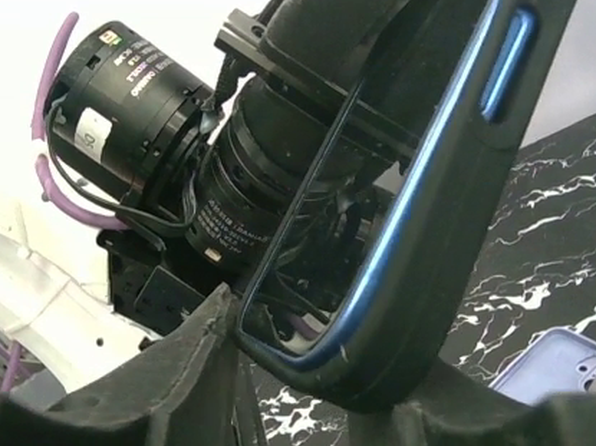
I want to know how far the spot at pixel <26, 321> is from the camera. 39.8 cm
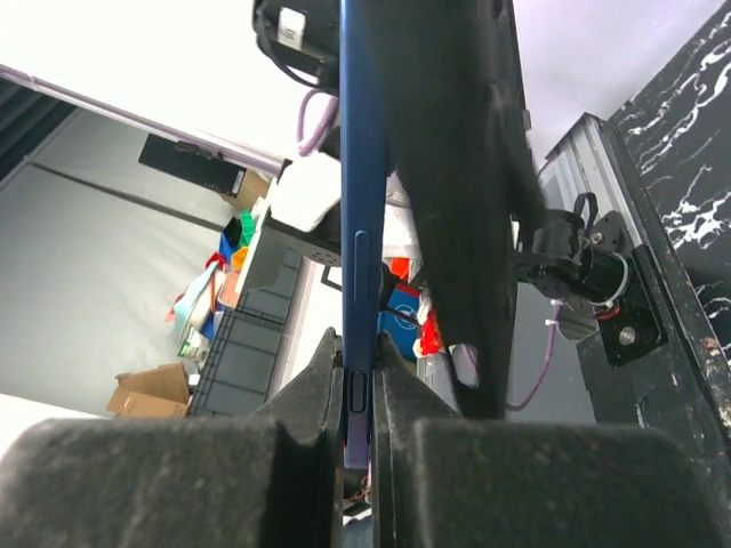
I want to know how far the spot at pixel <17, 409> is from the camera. 203.7 cm
